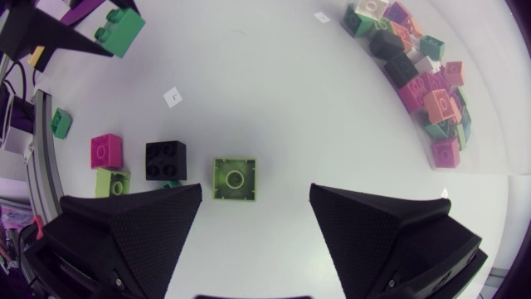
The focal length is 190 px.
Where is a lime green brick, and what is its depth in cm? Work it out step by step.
Location: (235, 170)
Edge pixels: (233, 199), (235, 158)
Span in pixels = sqrt((235 - 233)^2 + (199 - 158)^2) = 41 px
True span ≈ 3.1 cm
Distance = focal length * true span / span in pixels = 190 * 3.1 / 41 = 14.4 cm
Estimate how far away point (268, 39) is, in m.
0.181
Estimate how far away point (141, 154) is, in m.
0.157
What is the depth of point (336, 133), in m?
0.161
